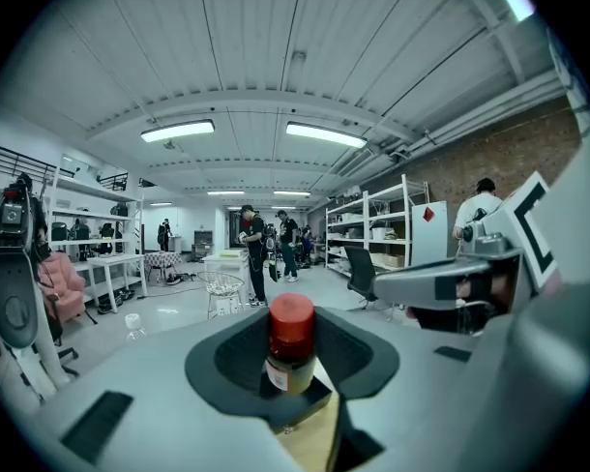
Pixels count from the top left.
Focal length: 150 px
For my depth test, please say which of point x=347, y=226 and point x=397, y=154 is the farther object. Reply in plain English. Seen from the camera, of point x=347, y=226 and point x=397, y=154 the further one is point x=347, y=226.
How much is the distance from point x=347, y=226 to point x=243, y=278? Reply in plain English. The distance from point x=347, y=226 to point x=243, y=278 is 3.50 meters.
Compute the depth of point x=243, y=278 in camera coordinates. Reply in plain English. Judging by eye, point x=243, y=278 is 1.85 meters from the camera.
Roughly how far is point x=262, y=199 from point x=397, y=154 in the actual scene? Reply in plain English. The distance from point x=262, y=199 to point x=397, y=154 is 4.06 meters.
What distance separates point x=248, y=198 from the camera? Reply in plain English. The camera is separated from point x=248, y=198 by 4.82 meters.
Please identify which of point x=339, y=232 and point x=357, y=223 is nearest the camera. Reply in plain English. Comparing how far point x=339, y=232 and point x=357, y=223 are from the camera, the nearer is point x=357, y=223.
